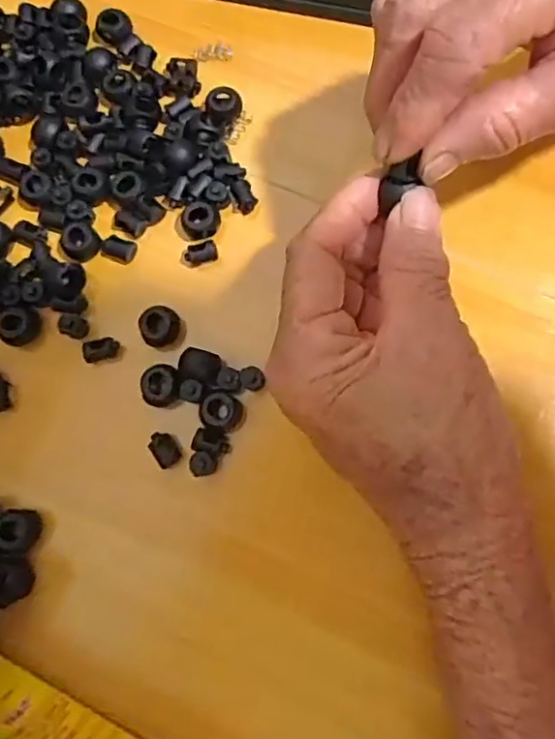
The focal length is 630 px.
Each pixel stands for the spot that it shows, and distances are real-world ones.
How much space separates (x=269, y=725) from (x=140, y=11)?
336mm

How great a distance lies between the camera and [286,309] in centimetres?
20.8

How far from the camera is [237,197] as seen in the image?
288mm

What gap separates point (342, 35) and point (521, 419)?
0.693 ft

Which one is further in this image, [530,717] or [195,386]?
[195,386]

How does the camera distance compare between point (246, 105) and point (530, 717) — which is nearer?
point (530, 717)

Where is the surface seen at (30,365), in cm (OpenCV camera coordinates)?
(-11.0, -0.5, 29.7)

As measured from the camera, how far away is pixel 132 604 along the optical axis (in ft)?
0.915

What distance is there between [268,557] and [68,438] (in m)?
0.102

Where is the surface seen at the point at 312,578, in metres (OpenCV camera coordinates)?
(0.015, 0.081, 0.271)

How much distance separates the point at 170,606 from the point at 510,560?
146 millimetres

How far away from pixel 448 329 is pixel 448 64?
7.9 centimetres

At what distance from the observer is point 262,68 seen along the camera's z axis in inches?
11.90

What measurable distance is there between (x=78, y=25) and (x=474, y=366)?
0.266m

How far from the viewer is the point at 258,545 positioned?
0.905 feet

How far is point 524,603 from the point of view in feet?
0.623

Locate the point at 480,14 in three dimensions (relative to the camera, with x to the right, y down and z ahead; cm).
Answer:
(5.8, -10.1, 16.0)

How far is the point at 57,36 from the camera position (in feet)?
1.004

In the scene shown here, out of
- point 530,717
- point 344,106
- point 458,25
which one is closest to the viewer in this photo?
point 458,25

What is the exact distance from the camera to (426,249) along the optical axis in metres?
0.203

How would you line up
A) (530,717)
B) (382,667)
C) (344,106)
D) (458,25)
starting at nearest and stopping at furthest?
1. (458,25)
2. (530,717)
3. (382,667)
4. (344,106)

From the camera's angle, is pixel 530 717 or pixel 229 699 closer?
pixel 530 717

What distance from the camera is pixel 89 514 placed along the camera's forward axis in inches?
11.31
